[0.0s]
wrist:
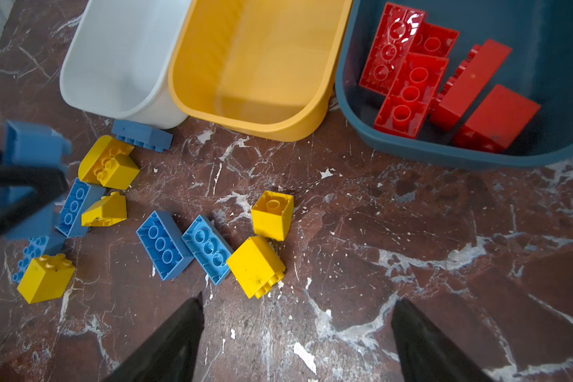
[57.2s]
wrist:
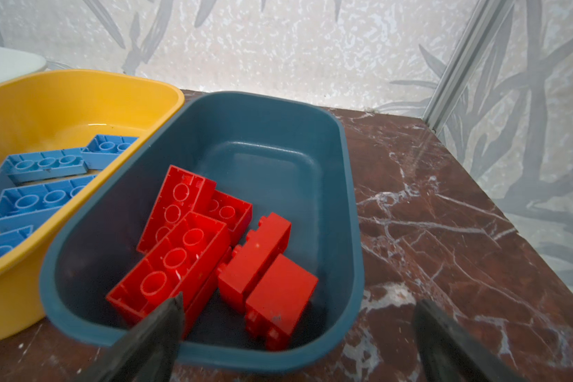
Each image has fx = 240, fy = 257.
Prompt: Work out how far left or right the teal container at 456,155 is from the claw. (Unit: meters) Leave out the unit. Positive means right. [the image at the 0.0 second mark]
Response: +0.104

